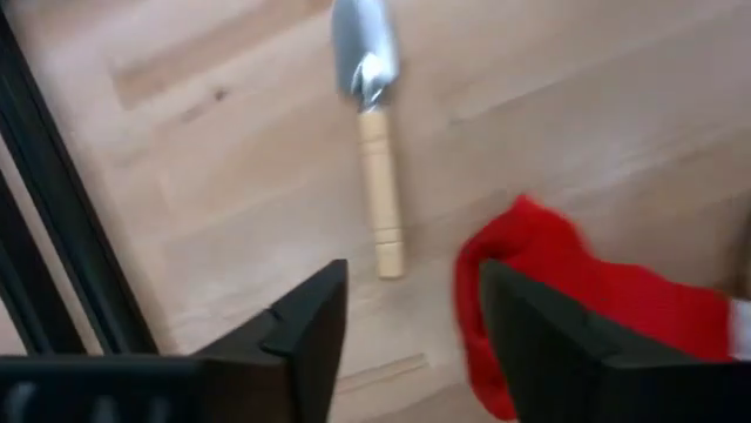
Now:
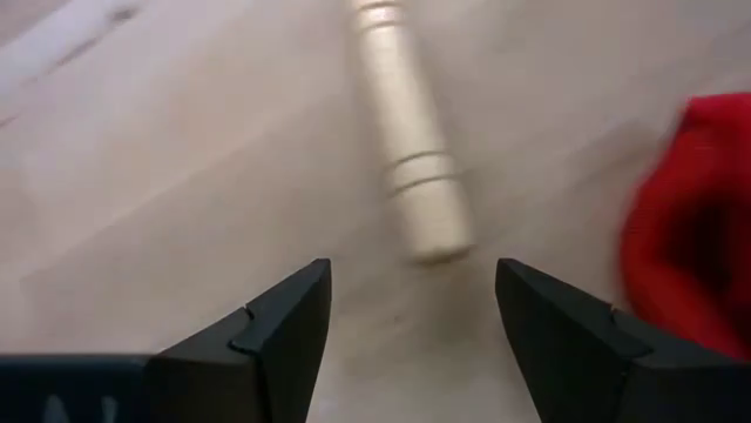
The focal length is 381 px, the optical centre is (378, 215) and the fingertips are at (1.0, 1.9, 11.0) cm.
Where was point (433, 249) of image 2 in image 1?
[387, 276]
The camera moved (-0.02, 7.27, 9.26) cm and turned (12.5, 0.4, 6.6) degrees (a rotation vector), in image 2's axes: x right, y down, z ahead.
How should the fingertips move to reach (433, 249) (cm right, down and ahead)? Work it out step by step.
In image 1: (387, 276)
Lens distortion: small
With the camera's turn undone = (387, 276) rotated by (-12.5, -0.4, -6.6) degrees = (397, 364)
Shift in y = 364 - 249 = 115 px
Pixels from centre = 364 - 215 = 149 px
Depth = (focal length * move down - pixels from centre * move ahead) / shift = (381 * 7.27 - 149 * 9.26) / 115 = (2769.87 - 1379.74) / 115 = 1390.13 / 115 = 12.1 cm
Right of the camera = (x - centre x) * depth / focal length = (433 - 378) * 12.1 / 381 = 1.7 cm
Down from the camera = (y - centre y) * depth / focal length = (249 - 215) * 12.1 / 381 = 1.1 cm
Offset = (right, down, depth) - fingertips = (1.7, 1.1, 12.1) - (1.0, 1.9, 11.0) = (0.7, -0.8, 1.1) cm
Is that point where the fingertips would close? maybe
